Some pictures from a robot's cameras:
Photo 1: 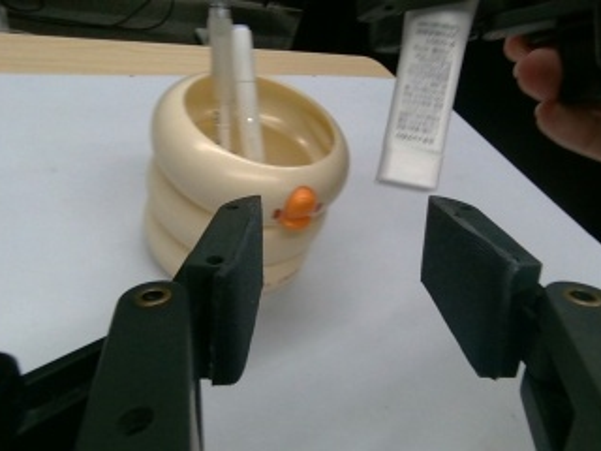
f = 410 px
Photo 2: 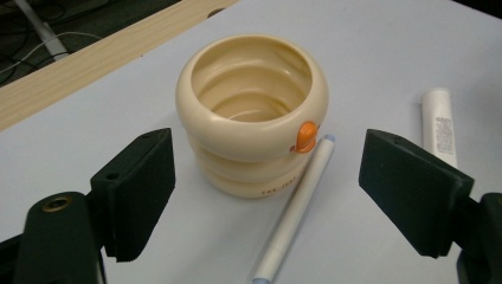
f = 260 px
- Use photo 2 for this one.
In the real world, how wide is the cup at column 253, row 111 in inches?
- 3.5 inches
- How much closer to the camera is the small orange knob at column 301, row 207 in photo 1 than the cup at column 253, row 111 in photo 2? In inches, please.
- 1.6 inches
